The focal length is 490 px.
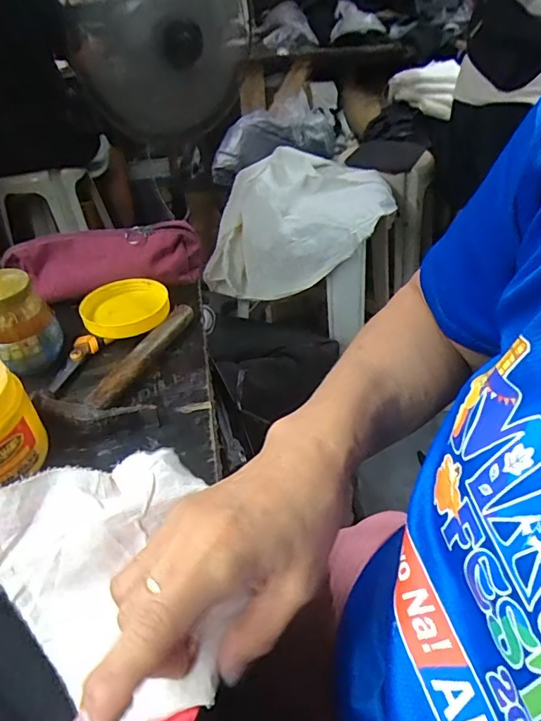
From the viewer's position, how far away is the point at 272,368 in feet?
3.443

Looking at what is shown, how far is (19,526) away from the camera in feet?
0.930

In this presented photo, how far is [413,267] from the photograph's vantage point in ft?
4.786

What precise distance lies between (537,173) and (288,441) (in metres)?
0.173

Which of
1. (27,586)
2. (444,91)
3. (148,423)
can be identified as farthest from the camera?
(444,91)

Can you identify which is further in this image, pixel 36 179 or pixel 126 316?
pixel 36 179

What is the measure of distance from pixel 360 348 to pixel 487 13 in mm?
1011

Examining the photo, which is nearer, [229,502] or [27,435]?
[229,502]

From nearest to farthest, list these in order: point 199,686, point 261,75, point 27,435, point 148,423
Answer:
point 199,686 < point 27,435 < point 148,423 < point 261,75

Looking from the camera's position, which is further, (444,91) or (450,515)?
(444,91)

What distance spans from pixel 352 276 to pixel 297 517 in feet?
3.234

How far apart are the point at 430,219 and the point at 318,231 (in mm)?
546

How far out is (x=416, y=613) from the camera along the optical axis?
226 mm

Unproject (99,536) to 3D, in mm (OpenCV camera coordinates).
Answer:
(-97, 100, 279)

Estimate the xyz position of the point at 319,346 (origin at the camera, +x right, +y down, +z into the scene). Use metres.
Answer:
(0.108, -0.032, 1.077)

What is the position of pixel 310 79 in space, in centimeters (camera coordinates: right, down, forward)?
(12.9, -91.0, 158.5)

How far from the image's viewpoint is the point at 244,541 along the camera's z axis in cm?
21.5

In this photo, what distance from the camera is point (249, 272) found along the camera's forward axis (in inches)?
46.63

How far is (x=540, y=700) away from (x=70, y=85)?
1887mm

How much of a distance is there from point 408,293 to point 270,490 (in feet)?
0.685

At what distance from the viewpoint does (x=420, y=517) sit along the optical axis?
0.247 meters

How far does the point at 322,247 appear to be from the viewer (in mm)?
1103

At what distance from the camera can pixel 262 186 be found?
1.112 m
